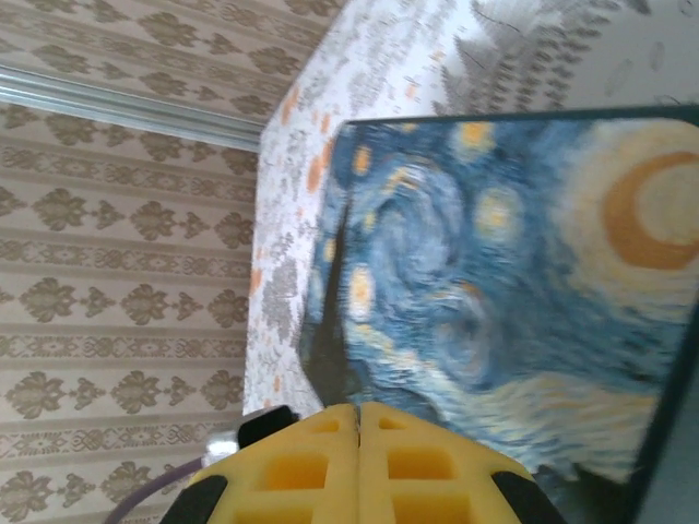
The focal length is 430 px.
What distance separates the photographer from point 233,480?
6.2cm

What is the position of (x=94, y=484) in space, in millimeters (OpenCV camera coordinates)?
(-398, 343, 649)

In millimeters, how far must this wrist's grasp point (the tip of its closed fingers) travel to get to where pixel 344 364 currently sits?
84

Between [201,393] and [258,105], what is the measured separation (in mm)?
501

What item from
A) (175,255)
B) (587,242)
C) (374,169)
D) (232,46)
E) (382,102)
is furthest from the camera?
(175,255)

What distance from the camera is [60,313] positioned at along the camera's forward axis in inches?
25.69

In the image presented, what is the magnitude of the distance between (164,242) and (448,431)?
73.7cm

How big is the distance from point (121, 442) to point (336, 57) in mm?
652

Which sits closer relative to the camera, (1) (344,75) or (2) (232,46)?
(1) (344,75)

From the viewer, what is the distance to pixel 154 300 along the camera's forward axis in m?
0.712

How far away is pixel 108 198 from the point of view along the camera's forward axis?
0.696 metres

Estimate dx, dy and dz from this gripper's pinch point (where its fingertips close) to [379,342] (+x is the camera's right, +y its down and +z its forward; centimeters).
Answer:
(0.8, -0.7, 6.0)

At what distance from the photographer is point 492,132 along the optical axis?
0.360 feet

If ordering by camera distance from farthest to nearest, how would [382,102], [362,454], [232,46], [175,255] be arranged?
[175,255] → [232,46] → [382,102] → [362,454]

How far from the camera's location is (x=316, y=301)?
0.213 m

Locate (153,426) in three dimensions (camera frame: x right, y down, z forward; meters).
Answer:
(-0.326, 0.269, 0.691)

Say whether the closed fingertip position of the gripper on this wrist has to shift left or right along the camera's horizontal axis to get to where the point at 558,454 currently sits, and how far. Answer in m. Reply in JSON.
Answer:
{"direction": "right", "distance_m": 0.044}

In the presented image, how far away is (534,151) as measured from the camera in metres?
0.096

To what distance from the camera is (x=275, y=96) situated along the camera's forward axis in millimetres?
689

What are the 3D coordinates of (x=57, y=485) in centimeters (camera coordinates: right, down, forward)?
(-44.1, 33.4, 62.9)

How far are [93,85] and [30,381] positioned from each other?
0.465m

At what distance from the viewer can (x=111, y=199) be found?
699 mm

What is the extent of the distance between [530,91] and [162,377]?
700 millimetres

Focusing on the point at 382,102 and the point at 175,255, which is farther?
the point at 175,255

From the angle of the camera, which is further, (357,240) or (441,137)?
(357,240)

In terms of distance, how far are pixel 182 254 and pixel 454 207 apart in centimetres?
69.7

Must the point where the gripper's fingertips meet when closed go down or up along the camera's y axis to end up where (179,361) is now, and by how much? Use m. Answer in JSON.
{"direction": "down", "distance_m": 0.134}
